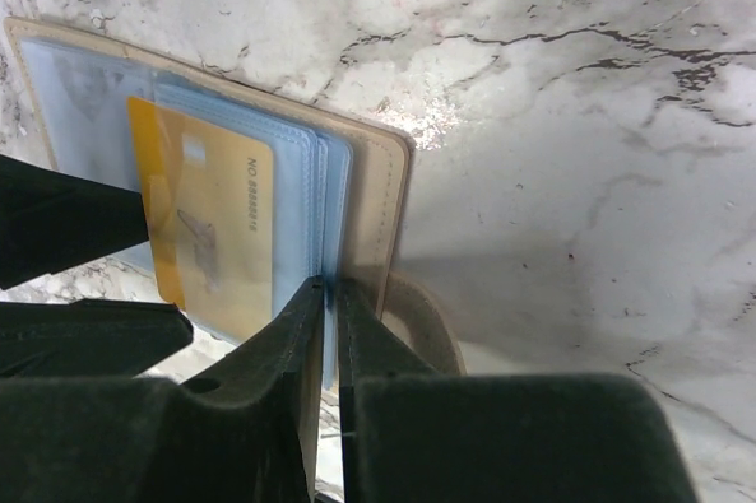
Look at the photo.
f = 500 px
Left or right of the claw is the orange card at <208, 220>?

Going by the photo, left.

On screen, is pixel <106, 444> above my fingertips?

Nope.

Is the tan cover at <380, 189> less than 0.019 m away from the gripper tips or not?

Nope.

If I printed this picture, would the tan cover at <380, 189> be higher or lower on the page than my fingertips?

In the picture, the tan cover at <380, 189> appears higher than the fingertips.

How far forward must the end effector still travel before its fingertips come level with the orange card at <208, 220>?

Still 0.022 m.

